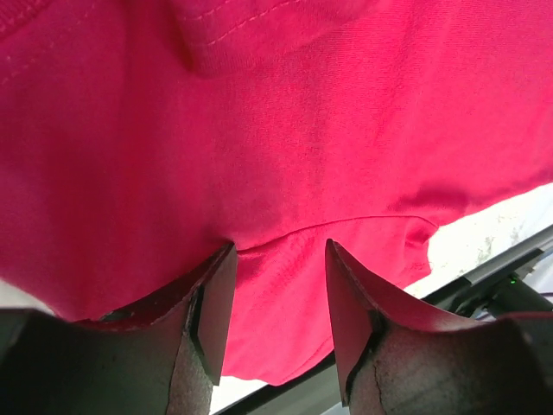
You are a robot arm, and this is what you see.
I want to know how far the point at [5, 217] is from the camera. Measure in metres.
0.090 m
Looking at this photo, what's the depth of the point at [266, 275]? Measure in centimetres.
16.4 cm
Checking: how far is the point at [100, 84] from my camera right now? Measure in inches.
3.3 in
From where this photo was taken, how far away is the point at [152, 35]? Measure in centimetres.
8.4 cm
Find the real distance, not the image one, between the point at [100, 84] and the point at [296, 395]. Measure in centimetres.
31.5 cm
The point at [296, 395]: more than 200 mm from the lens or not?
yes
